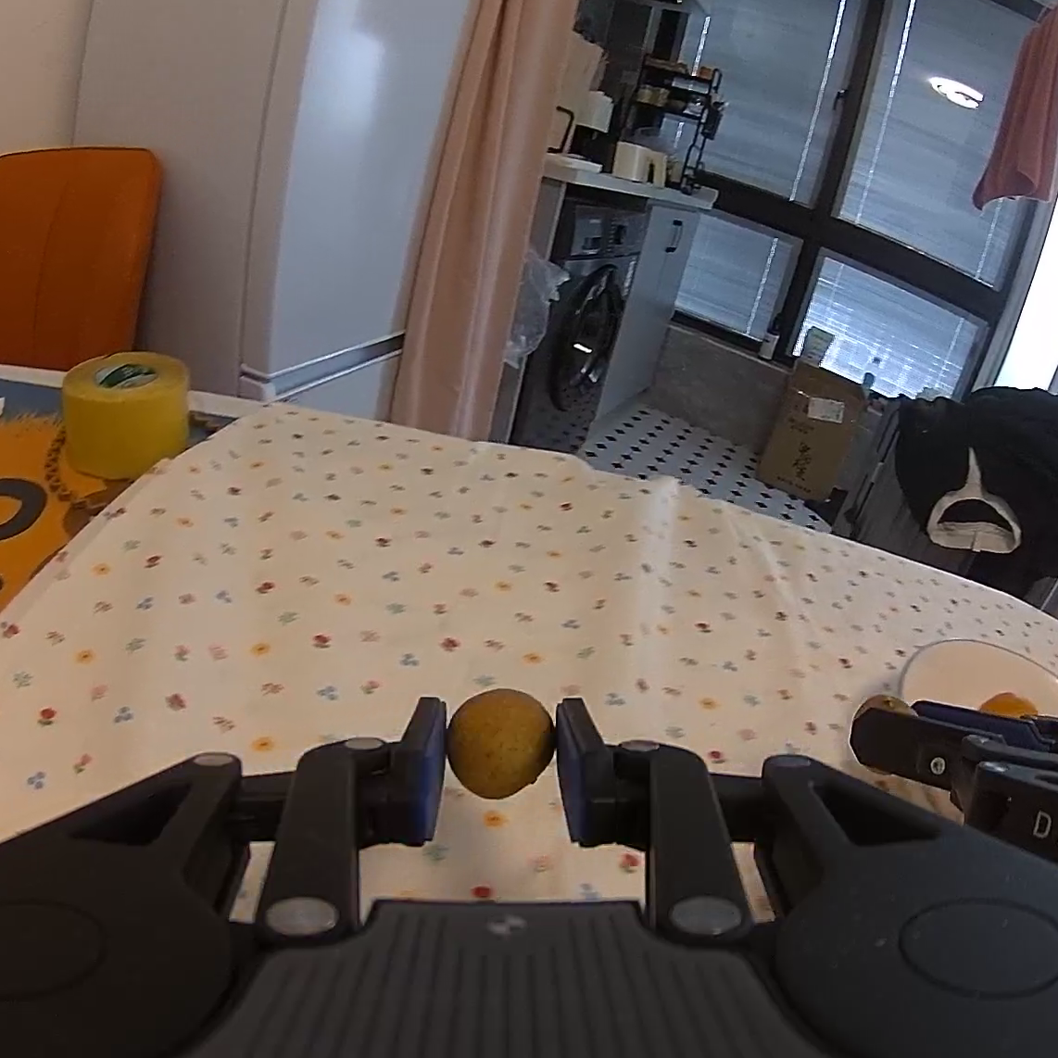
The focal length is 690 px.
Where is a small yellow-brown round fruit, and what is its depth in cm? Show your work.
Location: (500, 741)
Edge pixels: (500, 688), (500, 799)
Apparent span = 799 - 688 = 111 px
Physical span ≈ 2.3 cm
Distance from the camera = focal length * physical span / apparent span = 690 * 2.3 / 111 = 14.3 cm
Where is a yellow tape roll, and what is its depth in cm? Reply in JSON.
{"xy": [123, 415], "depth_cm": 33.4}
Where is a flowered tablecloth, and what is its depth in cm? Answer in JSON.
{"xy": [420, 545], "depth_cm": 35.4}
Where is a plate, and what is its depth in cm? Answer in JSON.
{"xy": [966, 665], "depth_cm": 31.0}
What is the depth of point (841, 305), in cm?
235.8
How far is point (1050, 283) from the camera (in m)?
1.604
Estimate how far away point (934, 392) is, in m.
2.295
